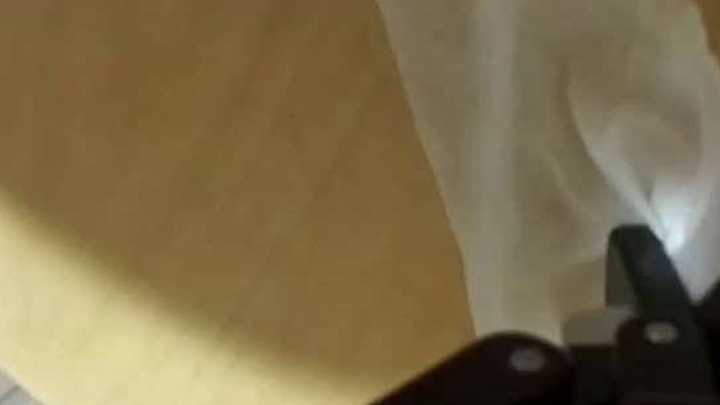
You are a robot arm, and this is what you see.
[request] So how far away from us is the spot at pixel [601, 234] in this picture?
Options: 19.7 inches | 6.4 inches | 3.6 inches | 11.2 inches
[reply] 6.4 inches
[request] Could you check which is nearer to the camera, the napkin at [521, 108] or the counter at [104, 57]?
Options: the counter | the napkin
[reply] the napkin
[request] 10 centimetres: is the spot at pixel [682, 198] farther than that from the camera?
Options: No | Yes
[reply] Yes
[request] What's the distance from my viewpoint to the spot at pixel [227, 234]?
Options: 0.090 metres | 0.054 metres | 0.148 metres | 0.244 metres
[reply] 0.244 metres
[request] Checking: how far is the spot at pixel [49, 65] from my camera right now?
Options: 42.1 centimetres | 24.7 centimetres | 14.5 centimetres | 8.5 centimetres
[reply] 24.7 centimetres
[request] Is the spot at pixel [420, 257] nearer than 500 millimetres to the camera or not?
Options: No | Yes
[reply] Yes
